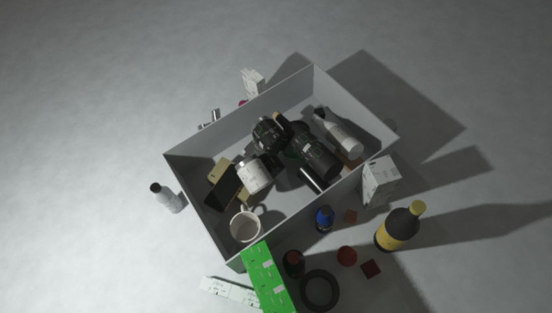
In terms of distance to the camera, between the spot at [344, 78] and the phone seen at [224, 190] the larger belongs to the spot at [344, 78].
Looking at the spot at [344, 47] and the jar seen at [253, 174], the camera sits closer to the jar seen at [253, 174].
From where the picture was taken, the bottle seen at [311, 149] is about 87.6 centimetres away.
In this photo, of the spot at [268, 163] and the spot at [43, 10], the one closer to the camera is the spot at [268, 163].
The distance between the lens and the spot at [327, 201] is 90.7 centimetres.
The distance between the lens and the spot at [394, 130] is 93.3 centimetres.
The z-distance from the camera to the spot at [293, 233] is 93.6 centimetres.
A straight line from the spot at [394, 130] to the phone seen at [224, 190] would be 56.1 centimetres long.
